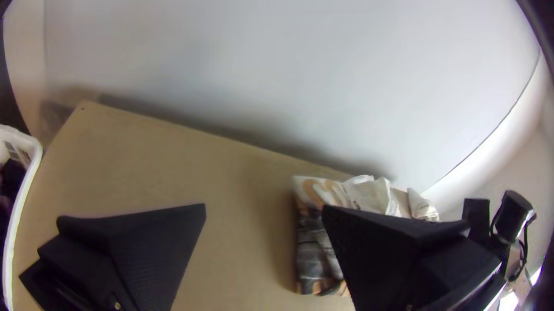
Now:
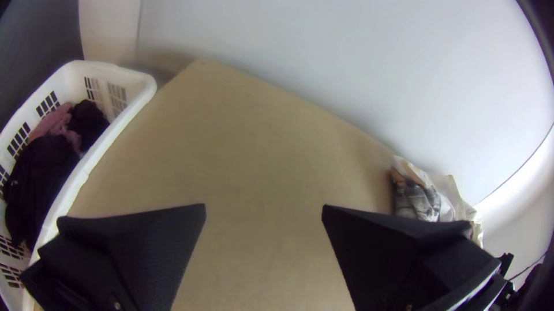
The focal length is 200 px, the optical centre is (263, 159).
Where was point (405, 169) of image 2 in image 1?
[307, 193]
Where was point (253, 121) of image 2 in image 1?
[118, 172]
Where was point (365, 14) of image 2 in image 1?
[247, 5]
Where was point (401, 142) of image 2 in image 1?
[323, 143]
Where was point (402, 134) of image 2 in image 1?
[322, 135]
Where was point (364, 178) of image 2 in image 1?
[252, 213]
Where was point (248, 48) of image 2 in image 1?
[131, 74]
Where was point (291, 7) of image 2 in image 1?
[161, 19]
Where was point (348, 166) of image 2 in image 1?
[229, 202]
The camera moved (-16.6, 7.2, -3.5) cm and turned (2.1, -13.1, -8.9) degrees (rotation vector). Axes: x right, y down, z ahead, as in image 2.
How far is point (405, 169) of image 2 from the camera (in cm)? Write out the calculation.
Match in image 1: (307, 193)
Lens distortion: too large to triangulate
Estimated depth ≈ 35.7 cm
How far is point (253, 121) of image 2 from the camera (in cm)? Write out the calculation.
Match in image 1: (118, 172)
Lens distortion: too large to triangulate
Estimated depth ≈ 36.4 cm
